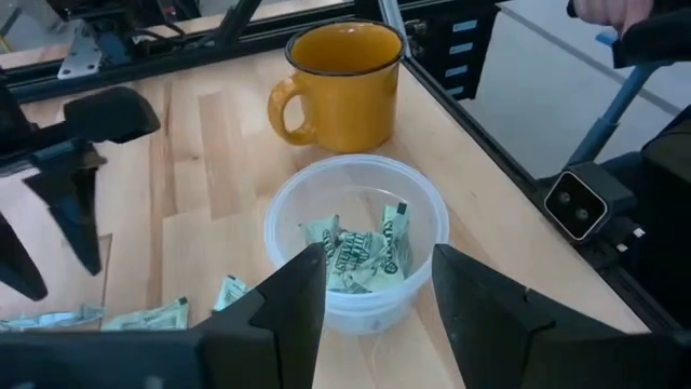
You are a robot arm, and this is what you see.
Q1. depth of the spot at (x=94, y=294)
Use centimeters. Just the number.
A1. 27.2

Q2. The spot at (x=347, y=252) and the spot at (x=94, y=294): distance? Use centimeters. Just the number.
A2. 21.2

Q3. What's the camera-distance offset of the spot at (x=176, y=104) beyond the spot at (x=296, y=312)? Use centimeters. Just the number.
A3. 36.9

